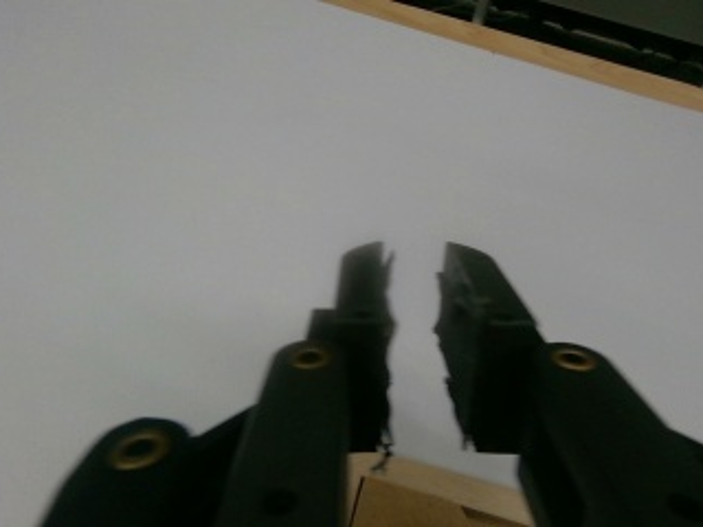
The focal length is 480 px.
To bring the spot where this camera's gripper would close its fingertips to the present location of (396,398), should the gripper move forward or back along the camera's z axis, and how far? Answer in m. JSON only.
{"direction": "forward", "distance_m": 0.081}

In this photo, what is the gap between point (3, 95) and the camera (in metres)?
0.30

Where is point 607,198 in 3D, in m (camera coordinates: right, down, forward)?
(0.157, -0.040, 0.286)

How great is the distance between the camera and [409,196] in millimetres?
273

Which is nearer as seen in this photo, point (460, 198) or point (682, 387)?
point (682, 387)

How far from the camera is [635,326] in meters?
0.23

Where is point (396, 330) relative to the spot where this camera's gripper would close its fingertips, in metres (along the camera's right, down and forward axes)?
(0.008, 0.024, 0.102)

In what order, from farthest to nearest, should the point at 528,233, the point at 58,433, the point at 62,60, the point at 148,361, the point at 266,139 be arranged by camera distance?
the point at 62,60
the point at 266,139
the point at 528,233
the point at 148,361
the point at 58,433

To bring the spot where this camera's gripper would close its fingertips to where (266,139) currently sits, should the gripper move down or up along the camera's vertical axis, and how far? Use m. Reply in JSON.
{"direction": "up", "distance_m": 0.083}

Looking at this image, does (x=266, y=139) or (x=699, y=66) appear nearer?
(x=266, y=139)

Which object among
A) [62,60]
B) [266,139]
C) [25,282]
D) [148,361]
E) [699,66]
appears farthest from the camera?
[699,66]

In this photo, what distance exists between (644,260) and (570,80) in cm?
19.8

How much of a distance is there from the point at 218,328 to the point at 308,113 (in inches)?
6.76

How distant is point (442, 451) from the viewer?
180 millimetres

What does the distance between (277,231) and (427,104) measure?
16.3 cm

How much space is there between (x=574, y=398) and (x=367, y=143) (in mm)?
258

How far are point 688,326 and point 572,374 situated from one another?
0.21m

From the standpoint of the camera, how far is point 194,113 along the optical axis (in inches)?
12.16

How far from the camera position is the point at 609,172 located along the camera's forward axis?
30.4cm

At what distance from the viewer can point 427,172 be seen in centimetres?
28.9

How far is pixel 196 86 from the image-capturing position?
32.8cm

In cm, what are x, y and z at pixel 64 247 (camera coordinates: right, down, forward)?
(-13.6, -0.8, 23.0)

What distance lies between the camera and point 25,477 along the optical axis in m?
0.17

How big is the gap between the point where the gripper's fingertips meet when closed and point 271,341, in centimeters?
10.8

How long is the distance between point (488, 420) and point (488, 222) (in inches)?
7.78

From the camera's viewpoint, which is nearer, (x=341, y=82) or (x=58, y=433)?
(x=58, y=433)

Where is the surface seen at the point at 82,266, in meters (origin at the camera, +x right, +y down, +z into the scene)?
(-0.124, 0.001, 0.223)
